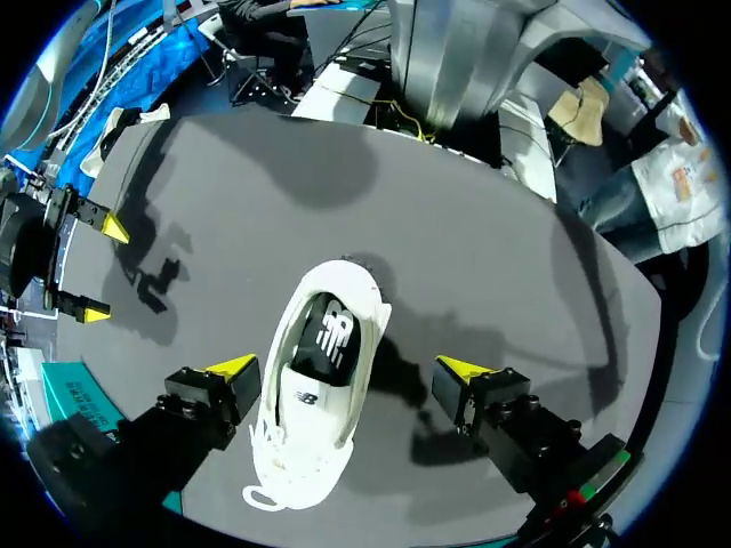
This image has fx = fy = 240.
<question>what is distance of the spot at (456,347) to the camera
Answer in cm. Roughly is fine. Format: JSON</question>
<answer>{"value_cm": 25}</answer>
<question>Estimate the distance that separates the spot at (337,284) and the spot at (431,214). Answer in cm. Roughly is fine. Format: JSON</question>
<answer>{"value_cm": 18}</answer>
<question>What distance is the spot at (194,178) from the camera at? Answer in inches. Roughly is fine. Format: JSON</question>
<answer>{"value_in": 12}</answer>
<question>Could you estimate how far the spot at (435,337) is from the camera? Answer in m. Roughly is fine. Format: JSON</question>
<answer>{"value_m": 0.25}</answer>
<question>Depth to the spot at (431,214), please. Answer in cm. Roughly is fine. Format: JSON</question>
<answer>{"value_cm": 28}</answer>
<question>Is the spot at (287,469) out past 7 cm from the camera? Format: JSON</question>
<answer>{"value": true}</answer>
